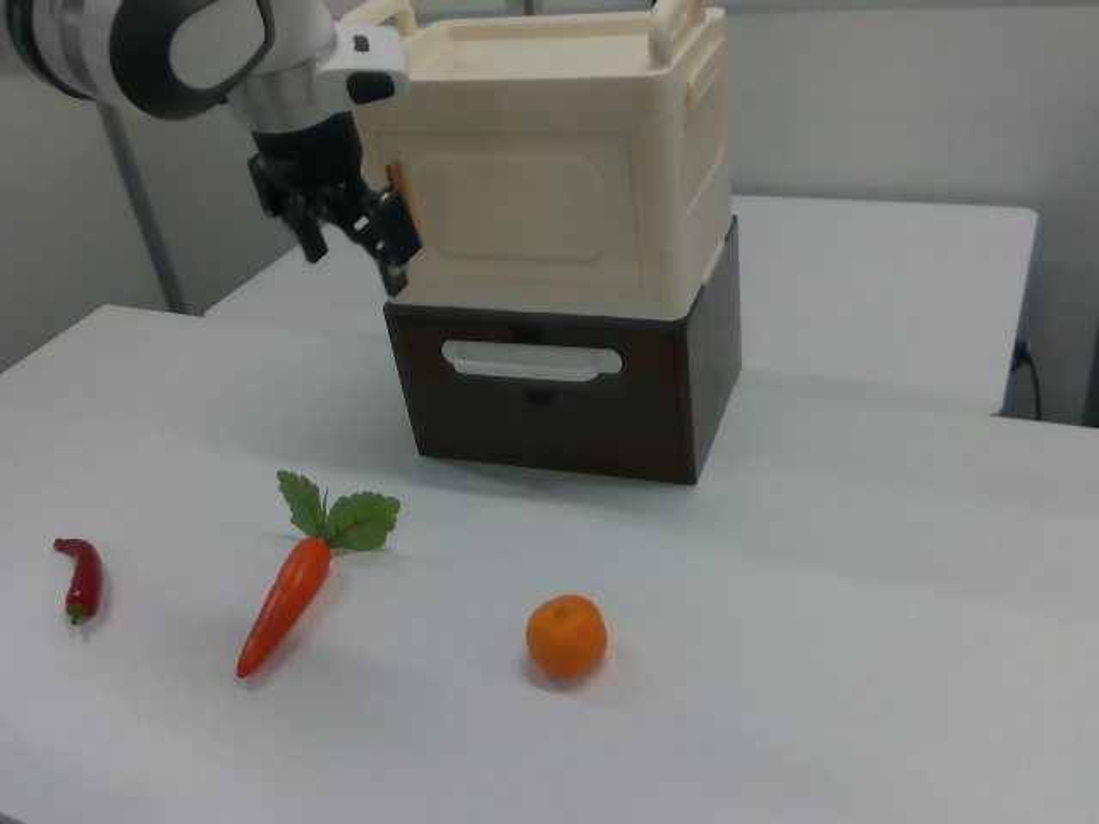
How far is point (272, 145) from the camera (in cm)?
75.4
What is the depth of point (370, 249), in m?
0.827
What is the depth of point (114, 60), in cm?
60.1
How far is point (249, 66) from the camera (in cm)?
65.7
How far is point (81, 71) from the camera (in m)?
0.626
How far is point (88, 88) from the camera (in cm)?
64.2
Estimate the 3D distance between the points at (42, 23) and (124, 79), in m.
0.069
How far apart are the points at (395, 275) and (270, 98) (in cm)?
18.0
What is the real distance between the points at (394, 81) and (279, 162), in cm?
10.7
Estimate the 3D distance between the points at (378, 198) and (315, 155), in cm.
5.6
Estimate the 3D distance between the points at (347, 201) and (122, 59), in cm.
22.2
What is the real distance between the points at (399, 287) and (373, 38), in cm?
19.7
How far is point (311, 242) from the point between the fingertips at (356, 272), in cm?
4.7
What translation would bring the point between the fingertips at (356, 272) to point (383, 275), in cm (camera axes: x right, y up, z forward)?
3.1, -0.9, -4.5
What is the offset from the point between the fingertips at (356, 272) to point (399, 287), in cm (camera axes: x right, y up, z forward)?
4.2, -1.8, -3.6
